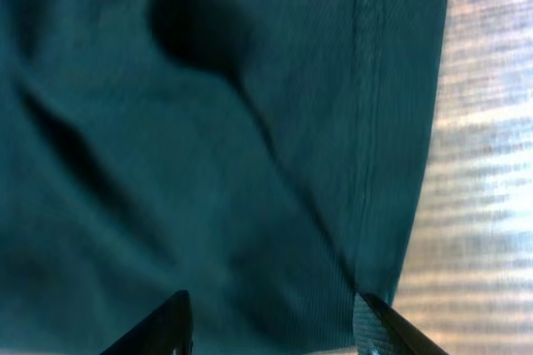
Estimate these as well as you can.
Query: wrist cam says up or down from the gripper's centerline for the garment at x=191, y=133?
Result: Up.
Query: Looking at the image, does the garment at x=191, y=133 sit to the right of the end effector?
Result: Nope.
